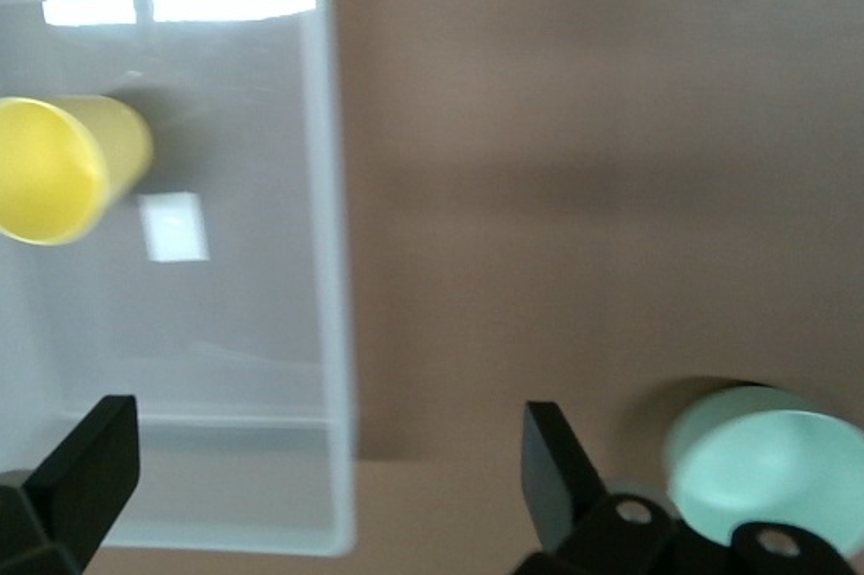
How far from the tips of my gripper is the yellow cup at (43, 166)?
A. 453 mm B. 299 mm
B
